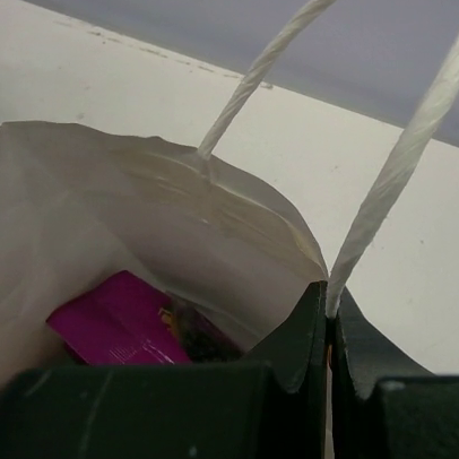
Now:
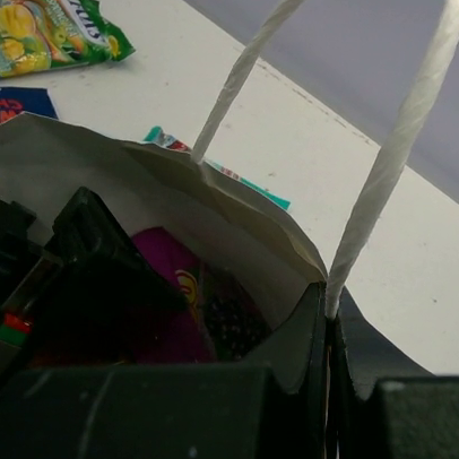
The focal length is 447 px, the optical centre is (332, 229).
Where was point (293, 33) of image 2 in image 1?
out of view
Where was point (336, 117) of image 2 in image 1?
[199, 65]
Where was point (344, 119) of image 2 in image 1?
[209, 64]
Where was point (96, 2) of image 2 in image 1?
out of view
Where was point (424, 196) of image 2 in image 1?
[320, 118]
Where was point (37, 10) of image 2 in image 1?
out of view
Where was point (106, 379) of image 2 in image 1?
on the gripper
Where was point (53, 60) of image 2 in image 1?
out of view
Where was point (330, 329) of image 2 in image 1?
on the gripper
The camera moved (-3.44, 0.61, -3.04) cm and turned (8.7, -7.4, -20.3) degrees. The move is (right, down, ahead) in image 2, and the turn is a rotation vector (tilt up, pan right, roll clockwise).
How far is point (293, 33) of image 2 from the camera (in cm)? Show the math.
In image 1: out of view, so can't triangulate
Depth ≈ 67.9 cm
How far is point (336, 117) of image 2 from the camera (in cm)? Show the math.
In image 1: (199, 65)
Lens distortion: small
Corrected for the turn = (199, 65) rotated by (-8.7, 7.4, 20.3) degrees = (312, 117)
Disparity in x = 312 - 336 = -24 px
Pixels from centre = 312 - 332 = -20 px
Depth = (focal length × move right - pixels from centre × move ahead) / disparity = (447 × (-3.44) - (-20) × (-3.04)) / (-24) = (-1537.68 - 60.8) / (-24) = -1598.48 / (-24) = 66.6 cm
